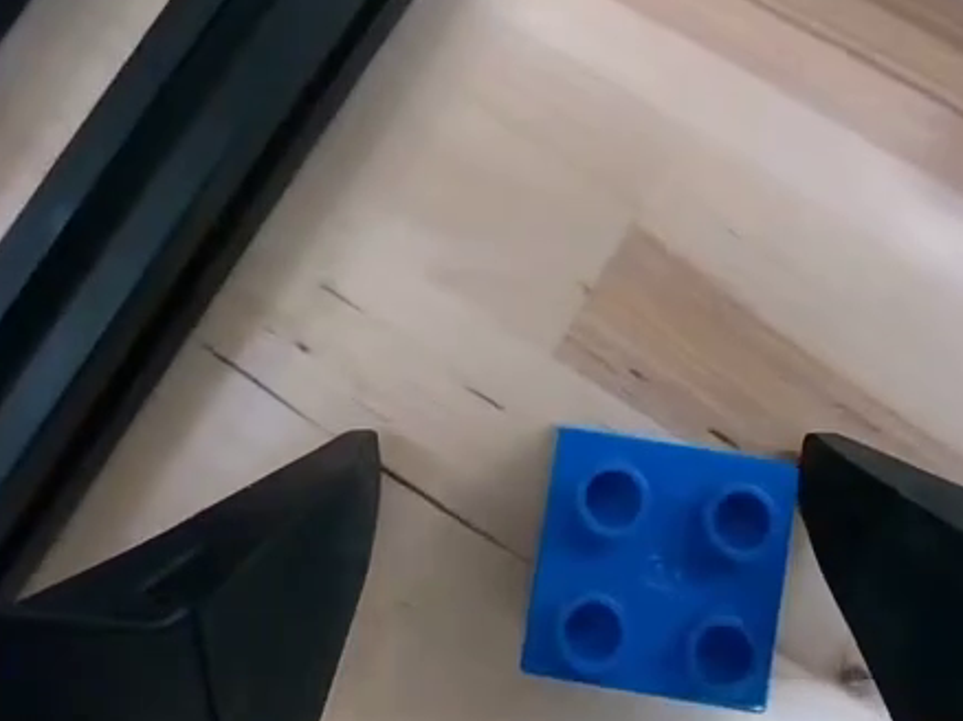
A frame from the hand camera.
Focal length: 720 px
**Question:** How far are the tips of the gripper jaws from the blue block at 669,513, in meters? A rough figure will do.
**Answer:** 0.02 meters

